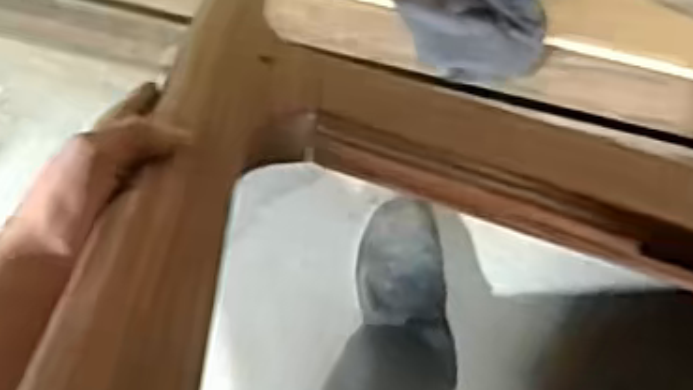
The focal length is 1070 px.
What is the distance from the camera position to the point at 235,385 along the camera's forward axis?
135.9 centimetres

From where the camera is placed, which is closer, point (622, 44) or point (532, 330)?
point (622, 44)

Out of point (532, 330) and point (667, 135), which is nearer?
point (667, 135)

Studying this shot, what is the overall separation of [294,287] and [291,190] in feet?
0.400

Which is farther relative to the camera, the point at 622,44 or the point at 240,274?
the point at 240,274

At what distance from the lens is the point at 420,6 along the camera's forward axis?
3.004 feet

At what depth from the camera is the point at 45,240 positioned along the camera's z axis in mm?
499

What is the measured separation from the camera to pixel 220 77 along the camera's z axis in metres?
0.644

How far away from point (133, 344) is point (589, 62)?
613 mm

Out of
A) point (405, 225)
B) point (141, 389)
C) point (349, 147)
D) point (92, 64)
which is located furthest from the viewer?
point (405, 225)

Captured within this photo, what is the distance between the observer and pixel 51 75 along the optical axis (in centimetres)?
134.0

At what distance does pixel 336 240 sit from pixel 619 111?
0.482 meters

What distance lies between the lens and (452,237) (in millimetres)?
1308

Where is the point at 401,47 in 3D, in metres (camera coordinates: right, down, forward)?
(0.048, -0.127, 0.927)

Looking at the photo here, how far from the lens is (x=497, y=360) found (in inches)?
52.67

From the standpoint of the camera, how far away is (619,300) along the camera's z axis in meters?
1.315

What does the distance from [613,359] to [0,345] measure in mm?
991

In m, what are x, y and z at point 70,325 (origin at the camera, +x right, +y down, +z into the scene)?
(-0.111, 0.052, 0.426)

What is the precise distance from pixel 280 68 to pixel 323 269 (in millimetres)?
678

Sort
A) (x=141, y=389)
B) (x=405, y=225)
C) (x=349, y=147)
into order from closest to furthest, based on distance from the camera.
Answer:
(x=141, y=389) → (x=349, y=147) → (x=405, y=225)

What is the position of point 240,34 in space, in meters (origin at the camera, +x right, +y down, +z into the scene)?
(-0.070, -0.106, 0.706)

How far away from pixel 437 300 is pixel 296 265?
0.182 m

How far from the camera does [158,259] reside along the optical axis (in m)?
0.462
